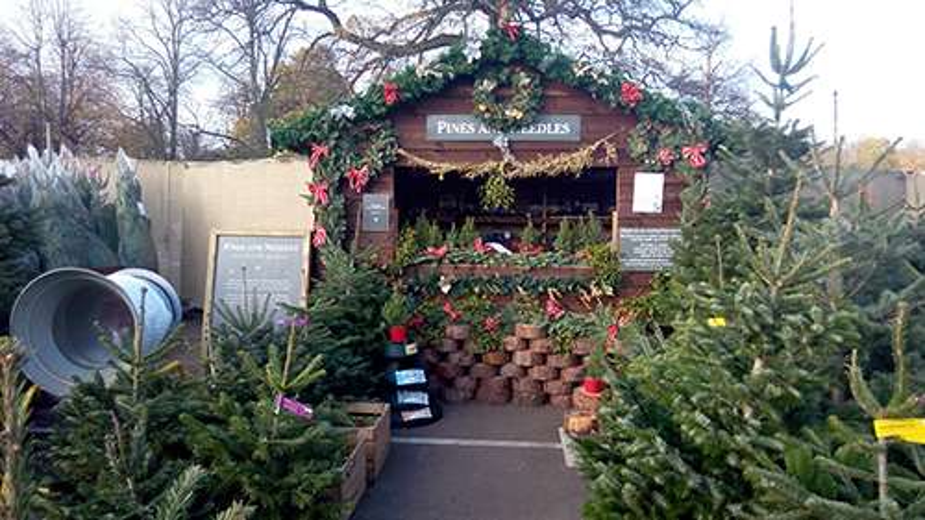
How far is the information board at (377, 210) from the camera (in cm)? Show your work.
Endpoints: (376, 192), (376, 232)
Physical size ≈ 37.5 cm
Size in the image = 232 − 192 = 40 px
Focal length ≈ 690 px
Distance from the camera = focal length × physical size ÷ size in the image = 690 × 37.5 ÷ 40 = 646.9 cm
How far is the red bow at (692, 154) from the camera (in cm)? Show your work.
Endpoints: (680, 151), (706, 151)
Physical size ≈ 23.5 cm
Size in the image = 706 − 680 = 26 px
Distance from the camera = focal length × physical size ÷ size in the image = 690 × 23.5 ÷ 26 = 623.7 cm
